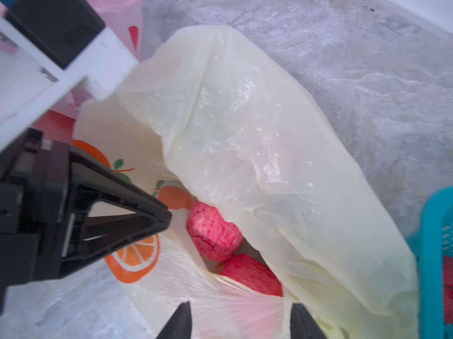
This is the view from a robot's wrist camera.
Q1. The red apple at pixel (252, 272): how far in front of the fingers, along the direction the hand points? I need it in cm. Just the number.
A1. 9.6

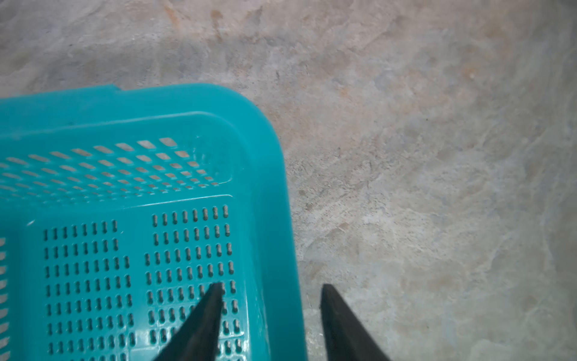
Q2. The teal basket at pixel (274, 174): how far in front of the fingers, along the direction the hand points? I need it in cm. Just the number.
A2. 1.8

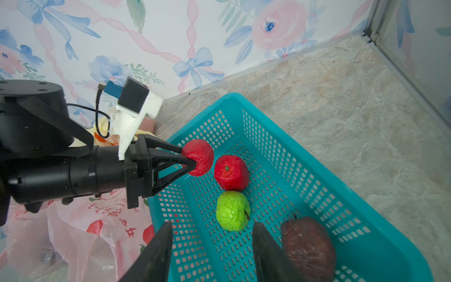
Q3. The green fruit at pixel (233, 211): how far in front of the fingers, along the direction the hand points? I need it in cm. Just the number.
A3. 13.5

